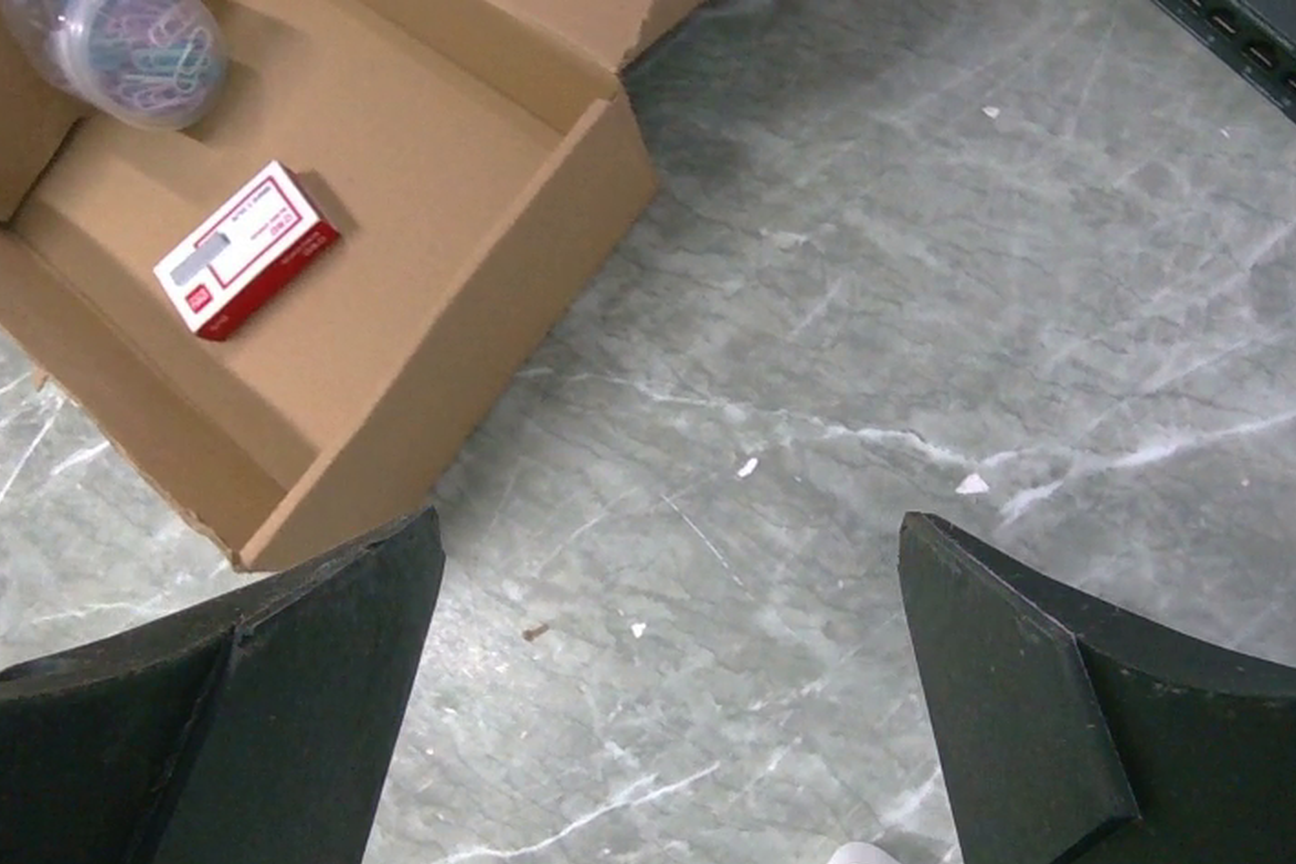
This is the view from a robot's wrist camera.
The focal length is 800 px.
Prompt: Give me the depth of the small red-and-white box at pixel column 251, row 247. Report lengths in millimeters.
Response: 312 millimeters

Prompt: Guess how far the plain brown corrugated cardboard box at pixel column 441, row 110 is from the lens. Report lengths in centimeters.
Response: 32.5 centimeters

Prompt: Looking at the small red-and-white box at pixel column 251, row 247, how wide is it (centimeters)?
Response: 3.9 centimeters

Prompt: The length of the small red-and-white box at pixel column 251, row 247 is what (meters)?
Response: 0.068 meters

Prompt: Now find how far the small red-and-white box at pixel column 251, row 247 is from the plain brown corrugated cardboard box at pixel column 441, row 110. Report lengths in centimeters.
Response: 9.4 centimeters

